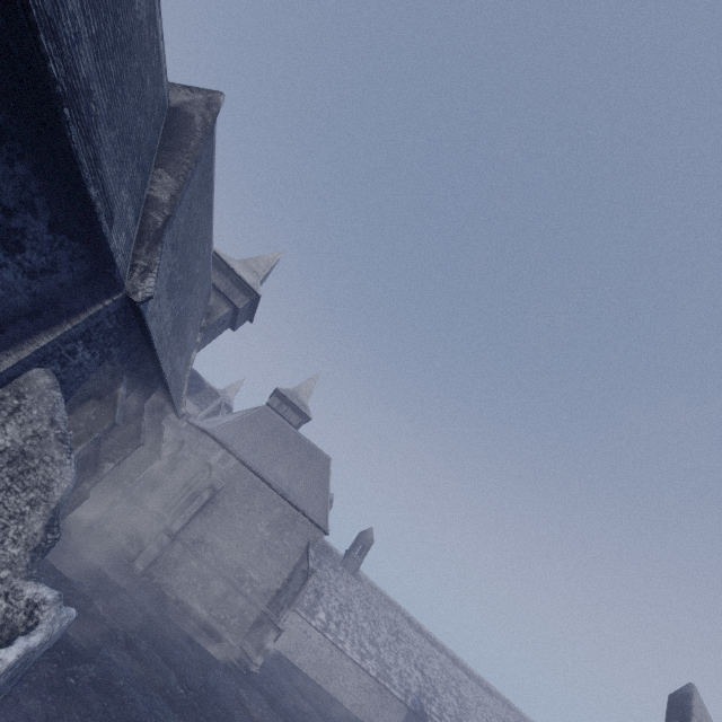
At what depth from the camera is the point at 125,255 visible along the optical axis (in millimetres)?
8141

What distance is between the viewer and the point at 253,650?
1870 centimetres

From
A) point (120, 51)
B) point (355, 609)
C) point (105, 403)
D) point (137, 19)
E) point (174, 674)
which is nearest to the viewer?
point (120, 51)

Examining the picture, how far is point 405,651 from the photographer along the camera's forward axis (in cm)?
3534

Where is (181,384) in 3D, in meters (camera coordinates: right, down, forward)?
(-9.62, 1.24, 19.30)

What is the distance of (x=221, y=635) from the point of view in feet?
63.0

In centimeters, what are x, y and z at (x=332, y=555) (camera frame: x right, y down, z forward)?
(-303, 2050, 3803)

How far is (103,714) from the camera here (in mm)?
8625

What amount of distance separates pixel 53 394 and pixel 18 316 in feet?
5.64

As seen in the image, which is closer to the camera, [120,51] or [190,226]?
[120,51]

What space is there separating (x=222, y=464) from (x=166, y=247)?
16317mm

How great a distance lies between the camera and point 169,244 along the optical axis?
10695 millimetres

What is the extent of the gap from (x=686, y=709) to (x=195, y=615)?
26364mm

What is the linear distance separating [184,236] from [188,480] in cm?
1624

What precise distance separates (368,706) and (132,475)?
28.4 m

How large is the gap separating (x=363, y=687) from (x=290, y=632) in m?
7.94

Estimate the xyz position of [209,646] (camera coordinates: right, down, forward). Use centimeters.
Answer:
(-755, 1423, 1797)

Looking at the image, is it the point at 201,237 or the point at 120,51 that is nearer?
the point at 120,51

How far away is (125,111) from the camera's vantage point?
7.11 m

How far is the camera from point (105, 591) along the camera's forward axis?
14.6 metres

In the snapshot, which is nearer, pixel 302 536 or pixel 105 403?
pixel 105 403

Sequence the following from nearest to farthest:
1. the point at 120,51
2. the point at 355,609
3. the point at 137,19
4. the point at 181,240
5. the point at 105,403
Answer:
1. the point at 120,51
2. the point at 137,19
3. the point at 105,403
4. the point at 181,240
5. the point at 355,609

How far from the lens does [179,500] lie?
21812 millimetres
